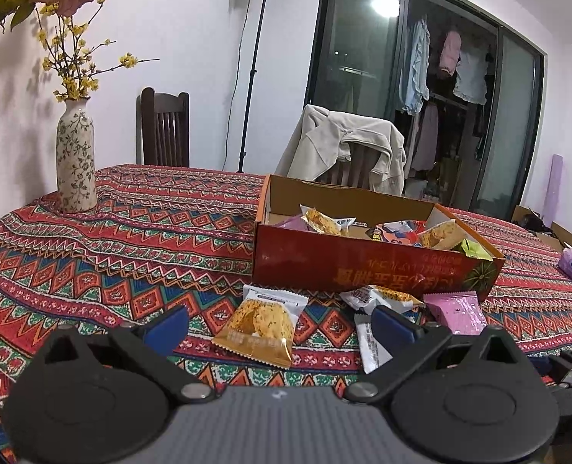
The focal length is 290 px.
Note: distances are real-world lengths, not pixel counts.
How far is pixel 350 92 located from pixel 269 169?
892 millimetres

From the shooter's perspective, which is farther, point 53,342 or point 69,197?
point 69,197

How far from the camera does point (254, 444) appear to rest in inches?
1.66

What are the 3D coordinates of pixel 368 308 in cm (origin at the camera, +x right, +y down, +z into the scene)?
(7.6, 6.9, 24.8)

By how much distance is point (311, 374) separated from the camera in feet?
0.67

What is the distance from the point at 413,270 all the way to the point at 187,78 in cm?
120.9

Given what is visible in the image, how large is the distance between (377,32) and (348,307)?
7.537ft

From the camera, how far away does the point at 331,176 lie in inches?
52.25

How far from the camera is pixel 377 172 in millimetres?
1265

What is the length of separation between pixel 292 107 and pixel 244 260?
5.786 feet

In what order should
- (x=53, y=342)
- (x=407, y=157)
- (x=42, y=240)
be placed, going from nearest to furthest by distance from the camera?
(x=53, y=342), (x=42, y=240), (x=407, y=157)

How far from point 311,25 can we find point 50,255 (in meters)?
2.08

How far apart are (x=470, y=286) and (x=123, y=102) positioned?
0.91m

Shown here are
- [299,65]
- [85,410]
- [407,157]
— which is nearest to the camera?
[85,410]

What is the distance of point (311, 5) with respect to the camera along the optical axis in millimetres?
1564

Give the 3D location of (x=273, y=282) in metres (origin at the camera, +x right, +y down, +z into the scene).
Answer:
(-0.013, 0.054, 0.304)

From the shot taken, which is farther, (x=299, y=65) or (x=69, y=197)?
(x=299, y=65)

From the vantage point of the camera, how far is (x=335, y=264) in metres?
0.29

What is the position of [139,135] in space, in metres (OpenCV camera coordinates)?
(-0.475, -0.319, 0.809)

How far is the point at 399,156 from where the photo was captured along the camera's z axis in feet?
4.09

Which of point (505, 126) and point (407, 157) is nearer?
point (505, 126)

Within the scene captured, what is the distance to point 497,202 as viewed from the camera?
2.34 m

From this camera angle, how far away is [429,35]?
6.808 feet
